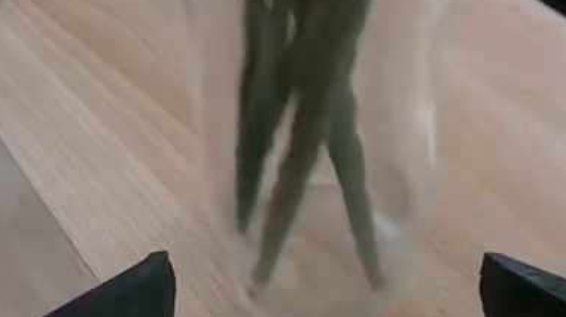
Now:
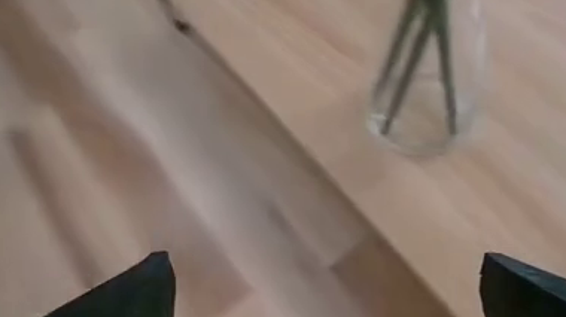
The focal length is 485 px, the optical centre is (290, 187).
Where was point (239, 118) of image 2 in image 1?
[47, 226]
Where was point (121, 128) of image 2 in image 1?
out of view
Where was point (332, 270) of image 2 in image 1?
out of view
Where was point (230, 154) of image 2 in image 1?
[26, 289]
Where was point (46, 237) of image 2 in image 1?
out of view
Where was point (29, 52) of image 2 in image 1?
out of view
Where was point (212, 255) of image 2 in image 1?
out of view
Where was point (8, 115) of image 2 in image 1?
out of view
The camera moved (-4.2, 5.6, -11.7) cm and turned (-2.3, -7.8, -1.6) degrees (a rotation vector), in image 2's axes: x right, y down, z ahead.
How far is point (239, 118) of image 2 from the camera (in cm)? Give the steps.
Match in image 1: (47, 226)
Lens distortion: small
With the camera's turn undone = (47, 226) rotated by (2.3, 7.8, 1.6) degrees = (125, 199)
Disparity in x = 125 - 239 = -114 px
Pixels from centre = 125 - 290 = -165 px
Depth = (focal length * move right - pixels from centre * move ahead) / disparity = (485 * (-4.2) - (-165) * (-11.7)) / (-114) = (-2037 - 1930.5) / (-114) = -3967.5 / (-114) = 34.8 cm
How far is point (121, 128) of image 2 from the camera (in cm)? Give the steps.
Match in image 1: out of view, so can't triangulate
Depth ≈ 36.2 cm
